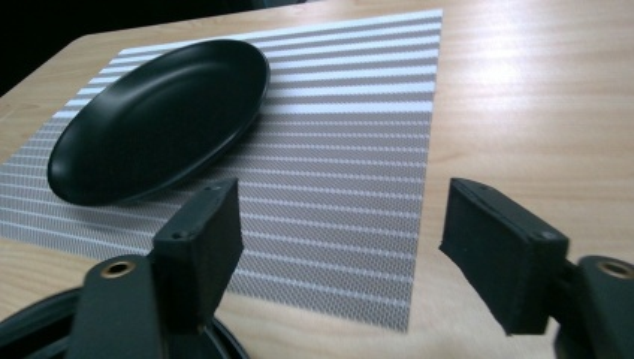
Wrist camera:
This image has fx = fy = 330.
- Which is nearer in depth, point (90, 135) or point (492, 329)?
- Point (492, 329).
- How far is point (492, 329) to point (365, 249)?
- 7.1 centimetres.
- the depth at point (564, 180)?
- 17.8 centimetres.
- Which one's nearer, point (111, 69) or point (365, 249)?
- Point (365, 249).
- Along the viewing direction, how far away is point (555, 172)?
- 18.1 centimetres.
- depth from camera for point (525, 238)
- 6.9 centimetres.
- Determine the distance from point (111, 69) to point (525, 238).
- 53.0 centimetres.
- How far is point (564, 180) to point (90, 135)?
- 38.3 centimetres.
